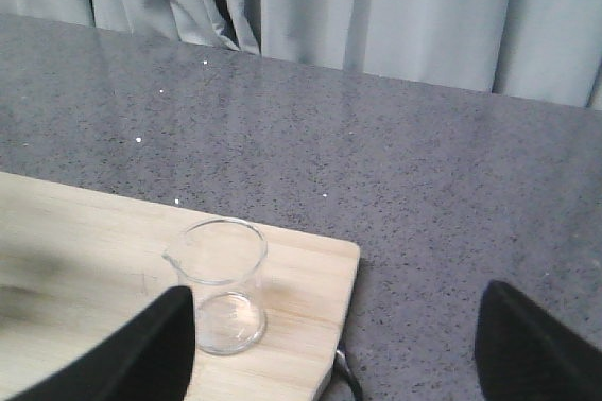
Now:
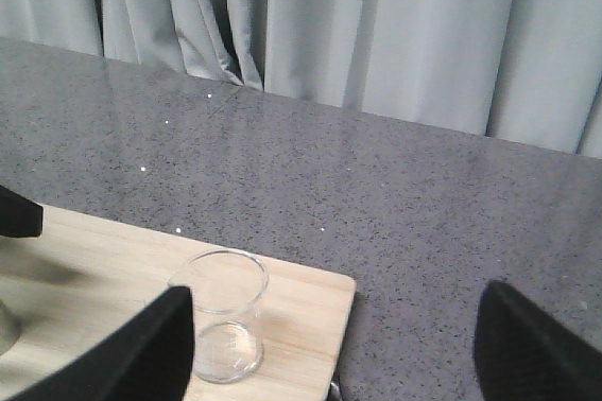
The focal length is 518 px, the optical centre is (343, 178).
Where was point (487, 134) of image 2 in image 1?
[494, 91]
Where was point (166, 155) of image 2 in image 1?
[161, 125]
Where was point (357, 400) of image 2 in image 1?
[364, 367]
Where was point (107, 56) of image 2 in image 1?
[98, 26]
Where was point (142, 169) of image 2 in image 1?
[138, 140]
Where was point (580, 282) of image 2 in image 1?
[592, 240]
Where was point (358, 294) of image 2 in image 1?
[363, 260]
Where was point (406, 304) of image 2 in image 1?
[412, 269]
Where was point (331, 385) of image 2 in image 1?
[337, 353]
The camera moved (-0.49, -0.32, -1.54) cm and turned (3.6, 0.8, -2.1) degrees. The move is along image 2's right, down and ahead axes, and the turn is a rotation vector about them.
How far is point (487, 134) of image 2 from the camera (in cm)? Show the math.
Same point in image 1: (494, 91)
Lens distortion: small
Without the rotation = (494, 91) rotated by (-3.6, -0.8, 2.1) degrees = (487, 130)
Shift in y = 130 - 134 = -4 px, too small to triangulate
Depth by eye ≈ 66.8 cm
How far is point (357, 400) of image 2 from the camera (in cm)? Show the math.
Same point in image 1: (364, 367)
Lens distortion: small
Without the rotation = (364, 367) rotated by (-3.6, -0.8, 2.1) degrees = (349, 405)
Shift in x = 349 - 357 = -8 px, too small to triangulate
Depth by eye ≈ 31.7 cm
